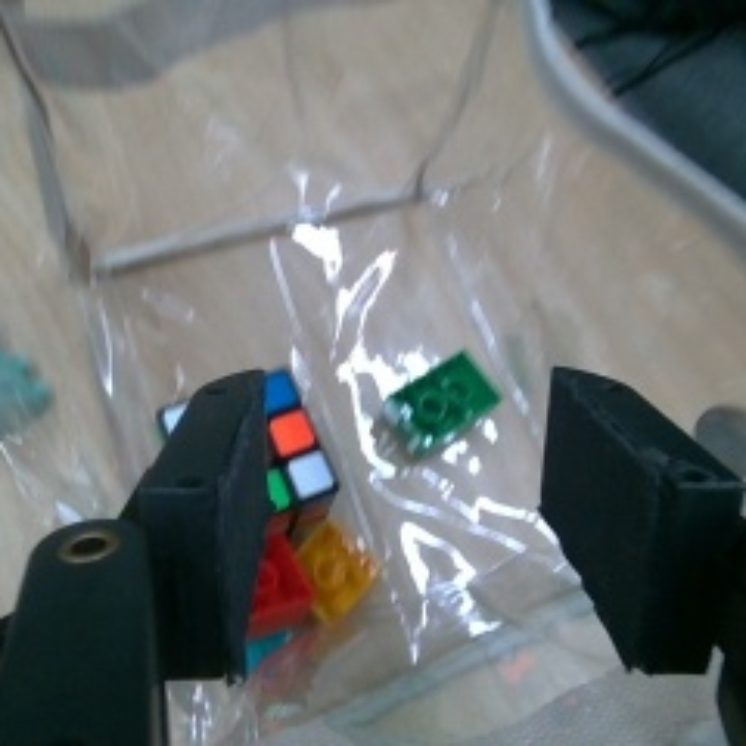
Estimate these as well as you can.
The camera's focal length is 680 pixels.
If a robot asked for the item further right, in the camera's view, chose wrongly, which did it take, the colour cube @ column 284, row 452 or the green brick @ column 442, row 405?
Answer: The colour cube
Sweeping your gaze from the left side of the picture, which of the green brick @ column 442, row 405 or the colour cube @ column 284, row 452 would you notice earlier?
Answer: The colour cube
